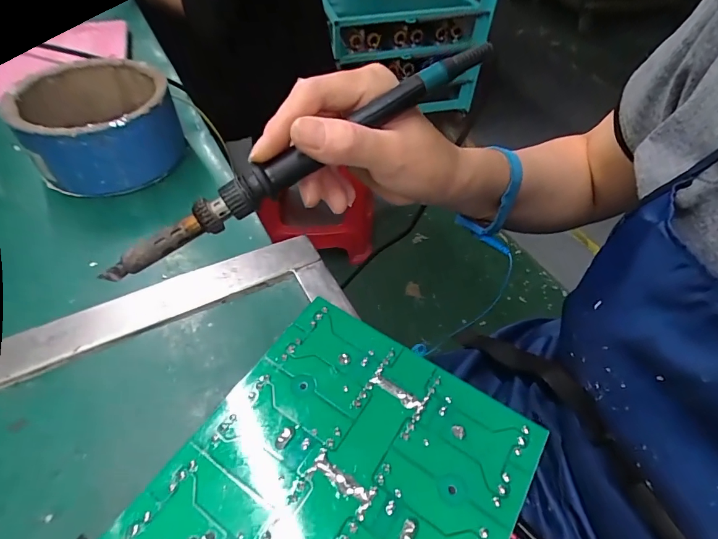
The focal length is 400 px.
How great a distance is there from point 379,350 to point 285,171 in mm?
102

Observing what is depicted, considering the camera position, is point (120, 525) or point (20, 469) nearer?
point (120, 525)

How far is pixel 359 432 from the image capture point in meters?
0.18

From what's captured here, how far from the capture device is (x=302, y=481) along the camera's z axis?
0.533 feet

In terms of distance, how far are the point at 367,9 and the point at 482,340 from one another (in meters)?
1.41

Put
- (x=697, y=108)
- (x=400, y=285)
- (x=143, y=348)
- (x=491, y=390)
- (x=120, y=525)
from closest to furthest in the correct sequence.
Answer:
(x=120, y=525) → (x=697, y=108) → (x=143, y=348) → (x=491, y=390) → (x=400, y=285)

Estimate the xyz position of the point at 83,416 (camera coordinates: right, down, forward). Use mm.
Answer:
(-159, 85, 230)

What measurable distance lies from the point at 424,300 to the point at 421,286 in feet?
0.15

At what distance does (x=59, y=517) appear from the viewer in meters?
0.20

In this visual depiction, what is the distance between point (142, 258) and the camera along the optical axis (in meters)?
0.20

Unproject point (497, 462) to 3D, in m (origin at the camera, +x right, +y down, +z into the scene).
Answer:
(0.058, 0.082, 0.169)

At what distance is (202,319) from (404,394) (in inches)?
6.15

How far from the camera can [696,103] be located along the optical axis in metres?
0.20

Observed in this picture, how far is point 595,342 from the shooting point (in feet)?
0.68

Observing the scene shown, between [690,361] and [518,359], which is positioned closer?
[690,361]

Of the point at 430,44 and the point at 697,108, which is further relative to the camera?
the point at 430,44

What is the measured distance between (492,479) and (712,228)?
14.9cm

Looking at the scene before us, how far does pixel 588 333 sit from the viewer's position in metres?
0.21

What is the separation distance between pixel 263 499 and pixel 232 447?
0.03m

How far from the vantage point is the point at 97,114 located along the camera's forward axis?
394 millimetres

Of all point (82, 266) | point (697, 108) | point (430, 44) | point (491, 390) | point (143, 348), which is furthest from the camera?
point (430, 44)

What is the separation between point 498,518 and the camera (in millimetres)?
156

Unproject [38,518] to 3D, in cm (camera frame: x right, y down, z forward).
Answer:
(-16.1, 12.5, 19.9)
